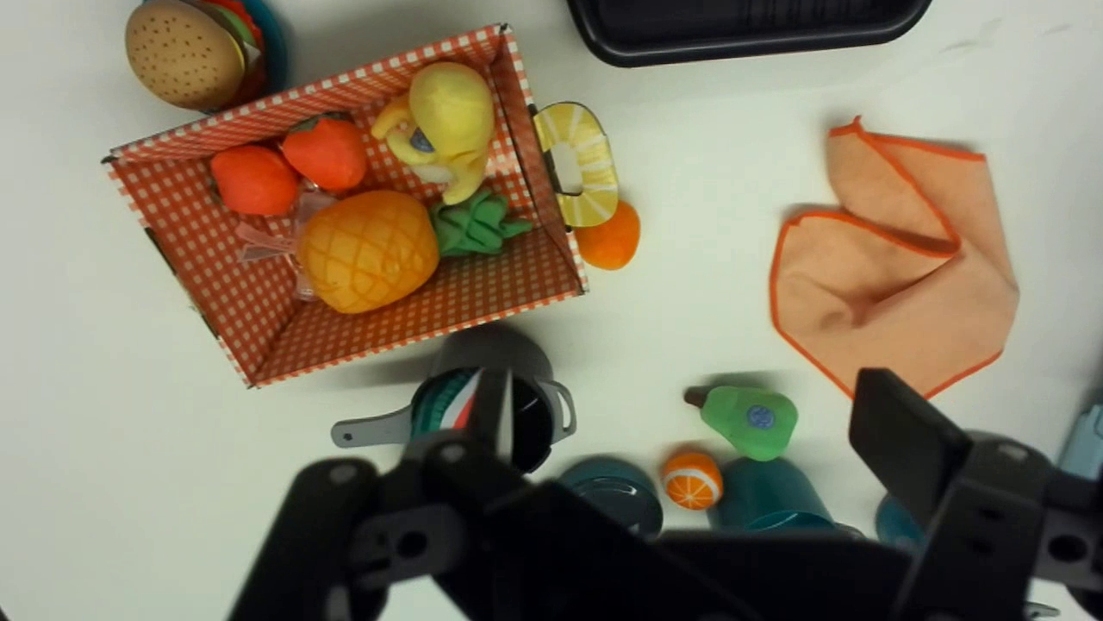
The breadth of the toy pineapple located at <370, 249> is about 9.3 centimeters.
Comparing how far the toy pineapple located at <370, 249> and the yellow toy located at <452, 113> are from the camera, the nearer is the yellow toy.
The real-world distance between the yellow toy located at <452, 113> and the toy pineapple located at <370, 249> is approximately 11.5 centimeters.
